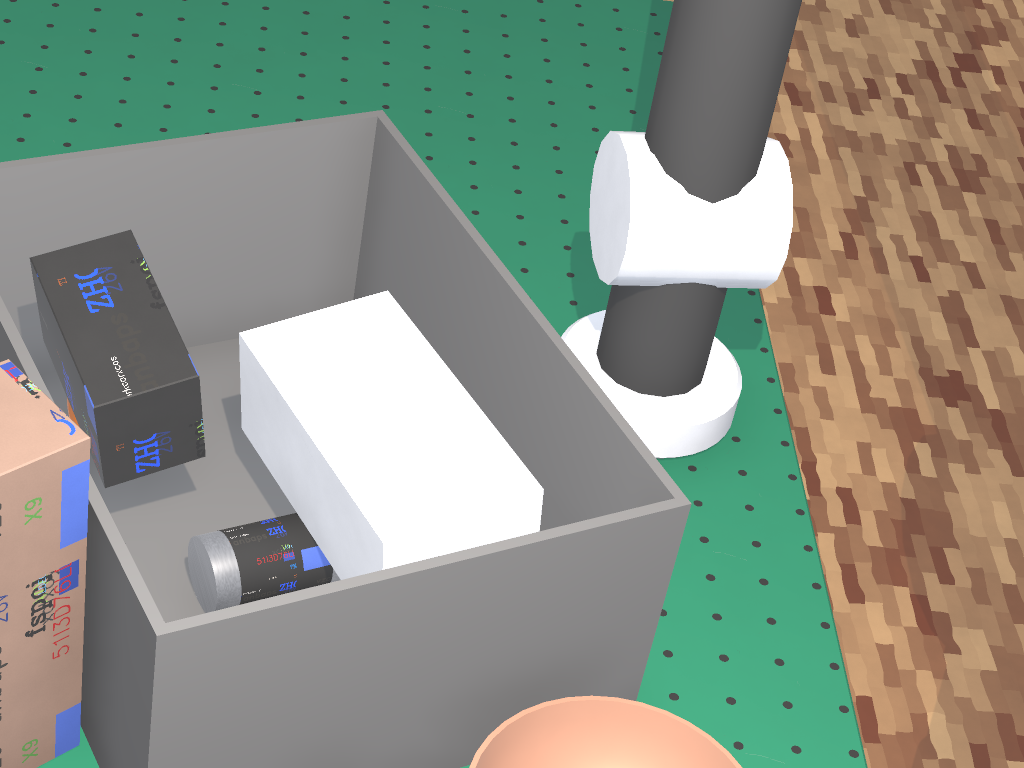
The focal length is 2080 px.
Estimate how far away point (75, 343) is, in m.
1.186
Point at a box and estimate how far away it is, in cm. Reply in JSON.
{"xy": [378, 439], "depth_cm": 117.4}
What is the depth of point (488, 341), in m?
1.280
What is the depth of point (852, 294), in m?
2.996
